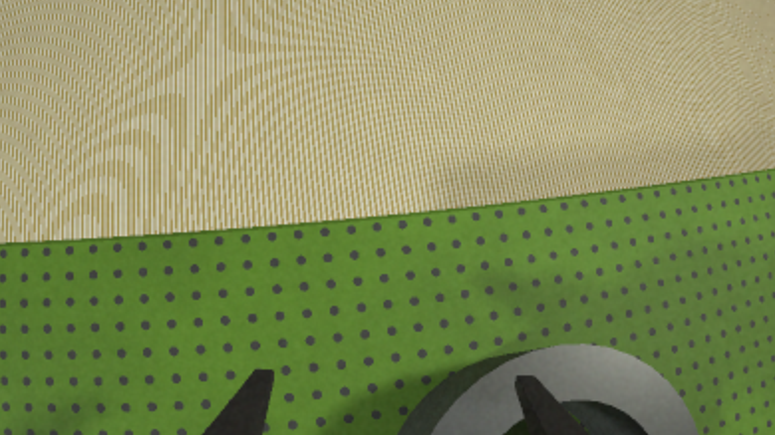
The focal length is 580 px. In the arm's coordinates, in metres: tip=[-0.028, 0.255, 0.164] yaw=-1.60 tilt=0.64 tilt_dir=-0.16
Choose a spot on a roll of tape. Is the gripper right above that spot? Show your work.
Roll of tape: at (473, 424)
Where the gripper would land, going straight down: (359, 380)
Offset right in the picture: about 0.032 m
Offset up in the picture: about -0.014 m
Picture right, in the arm's axes = (cos(yaw), sin(yaw)) = (cos(-1.60), sin(-1.60)) = (-0.029, -1.000)
Picture up, in the arm's axes = (-sin(yaw), cos(yaw)) = (1.000, -0.029)
Move = offset right * picture right + offset up * picture up = 0.032 * (-0.029, -1.000) + (-0.014) * (1.000, -0.029) = (-0.015, -0.032) m
Goal = tip + move = (-0.028, 0.255) + (-0.015, -0.032) = (-0.043, 0.223) m
Length of the move = sqrt((-0.015)^2 + (-0.032)^2) = 0.035 m
Lined up (within 0.02 m)? 0.035 >= 0.02, so no
